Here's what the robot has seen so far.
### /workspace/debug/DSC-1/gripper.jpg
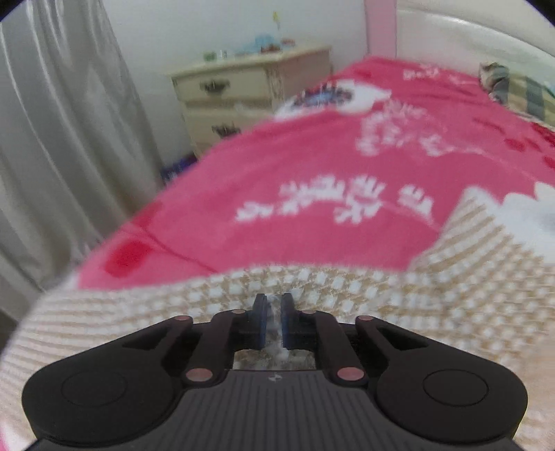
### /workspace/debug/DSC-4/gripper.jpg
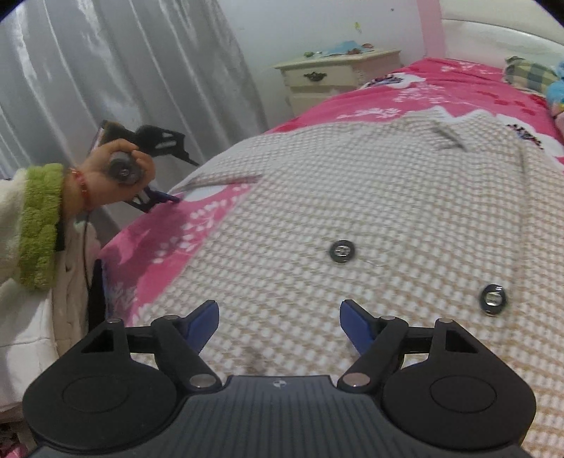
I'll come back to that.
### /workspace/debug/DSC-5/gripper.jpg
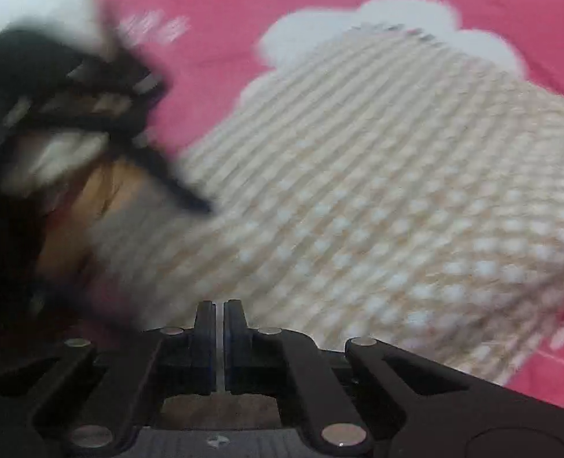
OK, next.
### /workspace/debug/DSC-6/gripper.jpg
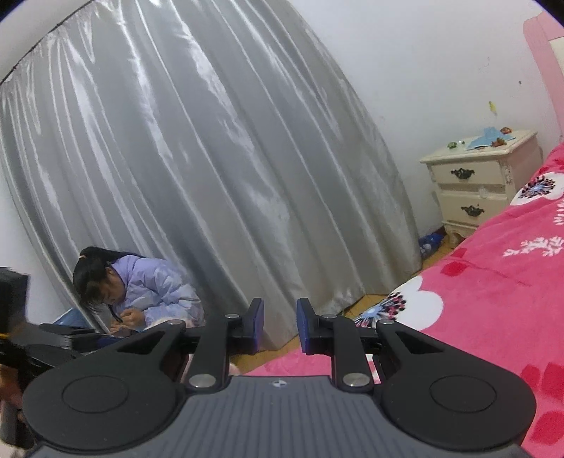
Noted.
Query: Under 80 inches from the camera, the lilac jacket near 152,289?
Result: Yes.
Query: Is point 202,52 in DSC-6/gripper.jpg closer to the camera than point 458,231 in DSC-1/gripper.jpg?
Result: No.
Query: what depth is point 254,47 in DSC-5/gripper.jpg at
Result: 15.1 inches.
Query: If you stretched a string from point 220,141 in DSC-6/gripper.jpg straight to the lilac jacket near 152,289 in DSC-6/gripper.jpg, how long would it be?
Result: 28.3 inches.
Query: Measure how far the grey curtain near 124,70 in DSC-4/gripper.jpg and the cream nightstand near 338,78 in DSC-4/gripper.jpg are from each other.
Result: 38.4 inches.
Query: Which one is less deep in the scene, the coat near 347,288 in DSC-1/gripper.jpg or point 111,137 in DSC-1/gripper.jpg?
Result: The coat near 347,288 in DSC-1/gripper.jpg.
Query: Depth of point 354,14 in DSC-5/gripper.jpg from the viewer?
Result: 14.8 inches.
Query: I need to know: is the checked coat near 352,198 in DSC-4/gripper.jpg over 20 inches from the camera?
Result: No.
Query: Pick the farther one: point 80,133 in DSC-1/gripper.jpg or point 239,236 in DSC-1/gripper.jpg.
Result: Point 80,133 in DSC-1/gripper.jpg.
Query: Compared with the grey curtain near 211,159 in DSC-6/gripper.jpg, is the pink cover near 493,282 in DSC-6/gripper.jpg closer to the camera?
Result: Yes.
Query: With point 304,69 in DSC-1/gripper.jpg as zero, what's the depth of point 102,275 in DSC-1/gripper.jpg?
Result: -20.5 inches.
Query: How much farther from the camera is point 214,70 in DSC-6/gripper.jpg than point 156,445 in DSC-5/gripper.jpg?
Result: 39.2 inches.
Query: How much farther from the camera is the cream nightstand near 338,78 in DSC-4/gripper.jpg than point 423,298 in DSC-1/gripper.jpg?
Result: 34.7 inches.
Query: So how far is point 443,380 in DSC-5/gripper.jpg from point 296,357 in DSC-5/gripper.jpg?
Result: 1.2 inches.
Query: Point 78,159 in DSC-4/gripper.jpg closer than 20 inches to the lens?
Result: No.
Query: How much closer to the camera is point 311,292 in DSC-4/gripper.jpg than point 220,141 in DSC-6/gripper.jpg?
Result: 35.4 inches.
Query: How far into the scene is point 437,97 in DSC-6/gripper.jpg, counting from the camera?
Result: 42.7 inches.
